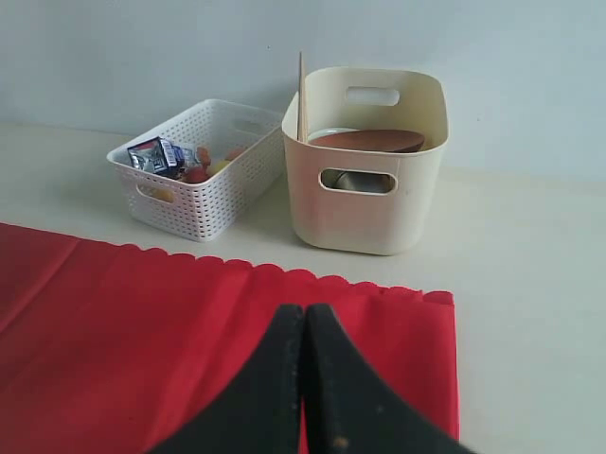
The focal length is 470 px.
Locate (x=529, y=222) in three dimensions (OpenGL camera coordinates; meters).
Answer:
(0.289, -0.017, -0.595)

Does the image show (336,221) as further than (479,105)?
No

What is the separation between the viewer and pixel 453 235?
572 millimetres

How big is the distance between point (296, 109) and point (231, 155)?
0.155m

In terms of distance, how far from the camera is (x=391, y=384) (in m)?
0.401

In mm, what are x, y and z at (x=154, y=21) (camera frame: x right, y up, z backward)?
(-215, 277, -693)

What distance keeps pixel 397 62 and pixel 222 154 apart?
295mm

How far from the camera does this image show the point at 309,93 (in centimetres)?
63.6

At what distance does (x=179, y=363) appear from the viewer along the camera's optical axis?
1.389 ft

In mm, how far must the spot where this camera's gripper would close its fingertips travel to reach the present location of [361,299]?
373

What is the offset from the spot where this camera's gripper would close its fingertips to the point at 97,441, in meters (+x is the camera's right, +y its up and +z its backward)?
(-0.160, -0.147, -0.246)

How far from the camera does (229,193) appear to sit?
1.863 feet

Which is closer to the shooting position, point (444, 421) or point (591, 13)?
point (444, 421)

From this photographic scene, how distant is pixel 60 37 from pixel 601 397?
2.777ft

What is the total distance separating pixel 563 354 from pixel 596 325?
57 millimetres

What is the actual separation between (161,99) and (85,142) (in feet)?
0.500

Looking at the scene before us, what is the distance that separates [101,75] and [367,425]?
819 mm

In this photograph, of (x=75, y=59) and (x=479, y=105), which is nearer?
(x=479, y=105)

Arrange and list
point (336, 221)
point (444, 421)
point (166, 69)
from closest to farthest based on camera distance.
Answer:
point (444, 421) < point (336, 221) < point (166, 69)

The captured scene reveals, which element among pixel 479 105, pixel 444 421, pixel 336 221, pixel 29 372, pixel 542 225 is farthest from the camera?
pixel 479 105

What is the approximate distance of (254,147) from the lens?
0.585 m

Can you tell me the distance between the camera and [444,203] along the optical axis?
0.629m

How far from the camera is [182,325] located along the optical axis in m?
0.459

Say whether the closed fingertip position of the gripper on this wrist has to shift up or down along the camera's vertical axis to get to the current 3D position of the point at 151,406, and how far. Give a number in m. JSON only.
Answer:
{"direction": "down", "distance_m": 0.130}

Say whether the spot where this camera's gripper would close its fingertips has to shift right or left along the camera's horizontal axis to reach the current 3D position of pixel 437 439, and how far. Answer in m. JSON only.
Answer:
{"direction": "right", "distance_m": 0.017}

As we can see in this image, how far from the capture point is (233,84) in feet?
2.365

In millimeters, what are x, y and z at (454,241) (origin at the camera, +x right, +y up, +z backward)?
(184, -39, -564)
